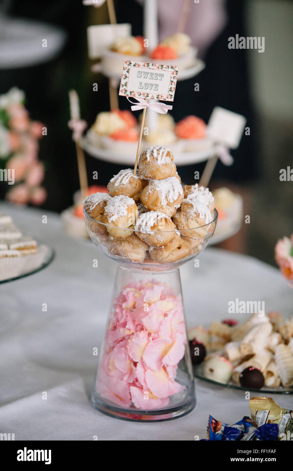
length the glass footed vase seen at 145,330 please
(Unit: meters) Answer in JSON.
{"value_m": 0.226}
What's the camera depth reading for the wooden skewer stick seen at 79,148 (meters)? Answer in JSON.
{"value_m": 1.495}
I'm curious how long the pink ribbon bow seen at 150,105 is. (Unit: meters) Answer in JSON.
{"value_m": 0.051}
